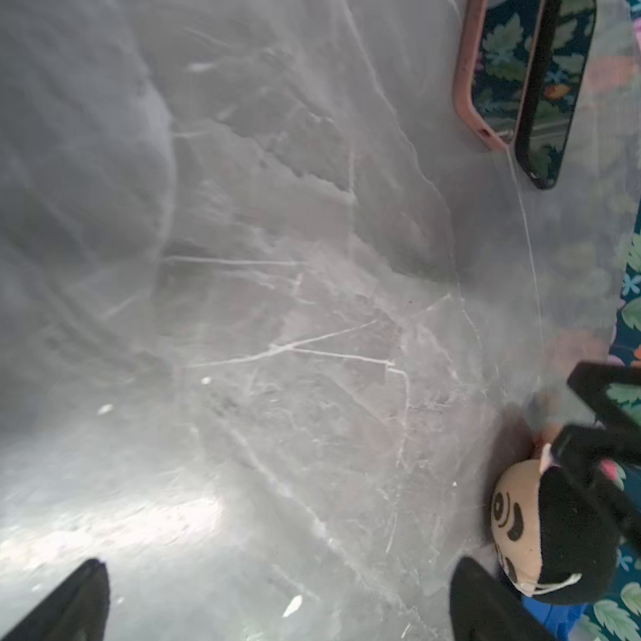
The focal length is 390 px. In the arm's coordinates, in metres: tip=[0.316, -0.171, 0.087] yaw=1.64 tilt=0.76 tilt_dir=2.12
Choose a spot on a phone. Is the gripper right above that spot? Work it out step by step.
Phone: pixel (526, 40)
Going straight down, the gripper lands at: (150, 475)
Error right in the picture: about 0.267 m
Error up in the picture: about 0.229 m
Picture right, in the arm's axes = (cos(yaw), sin(yaw)) = (cos(1.64), sin(1.64)) = (-0.069, 0.998)
Picture up, in the arm's axes = (-sin(yaw), cos(yaw)) = (-0.998, -0.069)
Move = error right * picture right + error up * picture up = 0.267 * (-0.069, 0.998) + 0.229 * (-0.998, -0.069) = (-0.247, 0.251) m
Target = tip + move = (0.316, -0.171) + (-0.247, 0.251) = (0.069, 0.080) m
Distance to move = sqrt((-0.247)^2 + 0.251^2) = 0.352 m
Lined up (within 0.02 m)? 0.352 >= 0.02, so no
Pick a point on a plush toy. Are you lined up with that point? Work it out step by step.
Plush toy: pixel (554, 541)
Going straight down, the gripper lands at: (150, 475)
Error right in the picture: about 0.299 m
Error up in the picture: about -0.118 m
Picture right, in the arm's axes = (cos(yaw), sin(yaw)) = (cos(1.64), sin(1.64)) = (-0.069, 0.998)
Picture up, in the arm's axes = (-sin(yaw), cos(yaw)) = (-0.998, -0.069)
Move = error right * picture right + error up * picture up = 0.299 * (-0.069, 0.998) + (-0.118) * (-0.998, -0.069) = (0.097, 0.307) m
Target = tip + move = (0.316, -0.171) + (0.097, 0.307) = (0.413, 0.136) m
Distance to move = sqrt(0.097^2 + 0.307^2) = 0.322 m
Lined up (within 0.02 m)? 0.322 >= 0.02, so no
